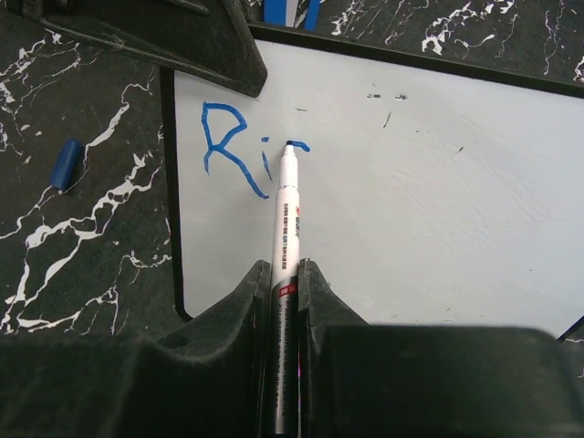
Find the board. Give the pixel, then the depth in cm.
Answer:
(465, 202), 21.1 cm

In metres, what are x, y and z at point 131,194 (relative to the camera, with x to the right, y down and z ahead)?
(-0.130, -0.020, 0.325)

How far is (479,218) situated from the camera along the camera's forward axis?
219 mm

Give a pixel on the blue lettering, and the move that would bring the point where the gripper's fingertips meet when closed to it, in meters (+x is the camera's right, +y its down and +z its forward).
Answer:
(224, 148), offset (-0.030, -0.053, 0.043)

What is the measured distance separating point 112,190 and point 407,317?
0.826 ft

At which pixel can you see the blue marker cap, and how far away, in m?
(66,164), 0.315 m

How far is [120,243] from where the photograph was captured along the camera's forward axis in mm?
315

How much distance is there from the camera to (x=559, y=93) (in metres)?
0.167

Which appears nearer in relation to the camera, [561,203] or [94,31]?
[94,31]

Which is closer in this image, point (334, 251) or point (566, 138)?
point (566, 138)

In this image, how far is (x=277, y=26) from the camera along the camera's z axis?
0.512 feet

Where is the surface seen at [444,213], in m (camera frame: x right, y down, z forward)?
(0.085, -0.003, 0.218)

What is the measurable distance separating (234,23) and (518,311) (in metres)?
0.269

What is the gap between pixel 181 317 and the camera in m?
0.285

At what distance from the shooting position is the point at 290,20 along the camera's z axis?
0.360 m

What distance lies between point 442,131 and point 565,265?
13.9 centimetres

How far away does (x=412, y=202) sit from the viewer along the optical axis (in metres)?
0.212

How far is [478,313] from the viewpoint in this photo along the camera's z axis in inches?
11.16

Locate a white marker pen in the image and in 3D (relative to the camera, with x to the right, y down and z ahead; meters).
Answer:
(286,220), at (-0.002, 0.001, 0.155)

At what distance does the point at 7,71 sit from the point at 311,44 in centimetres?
30.5

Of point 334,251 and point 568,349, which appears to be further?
point 568,349
